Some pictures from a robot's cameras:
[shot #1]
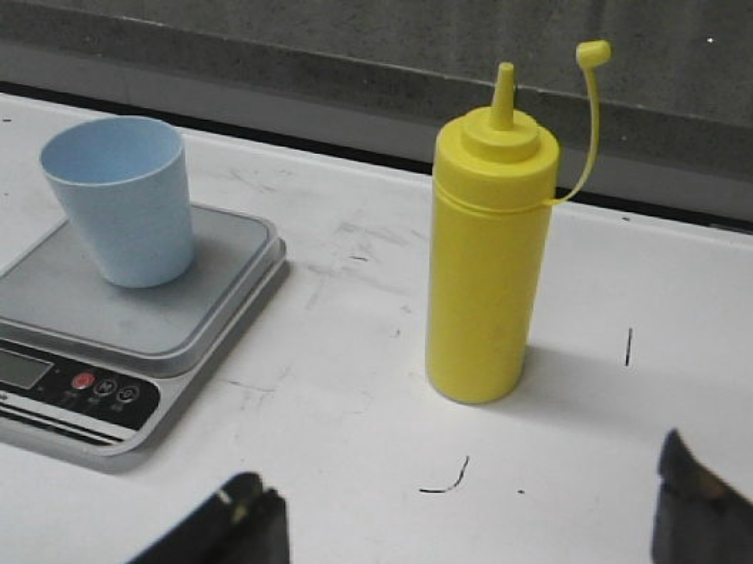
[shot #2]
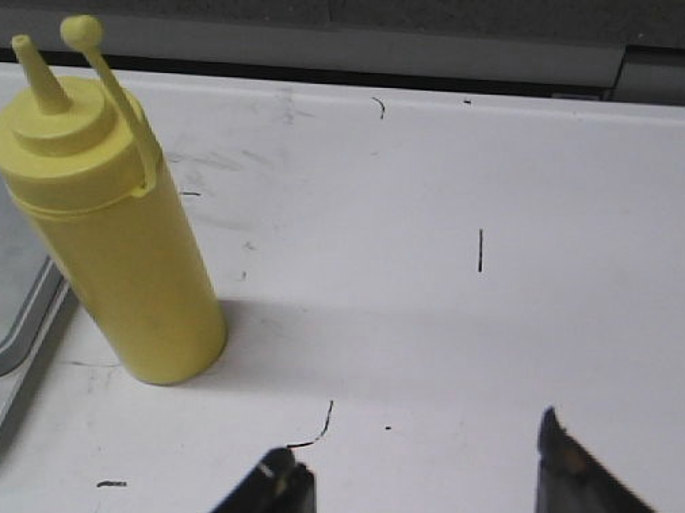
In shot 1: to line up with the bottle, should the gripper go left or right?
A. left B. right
B. right
